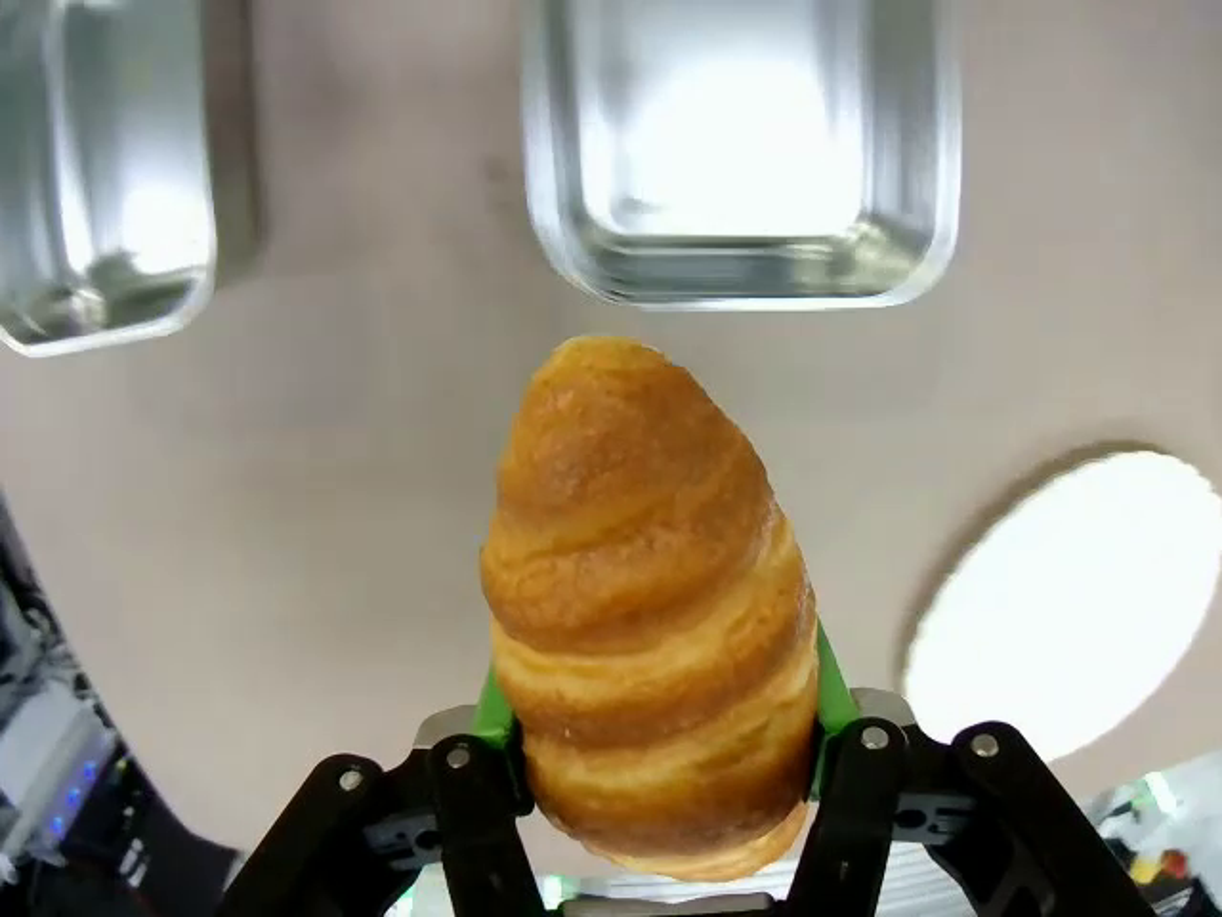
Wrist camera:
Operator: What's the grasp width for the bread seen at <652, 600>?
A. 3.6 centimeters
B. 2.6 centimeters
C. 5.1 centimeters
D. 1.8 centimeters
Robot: C.
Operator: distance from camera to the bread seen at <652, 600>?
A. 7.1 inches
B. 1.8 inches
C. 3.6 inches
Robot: C.
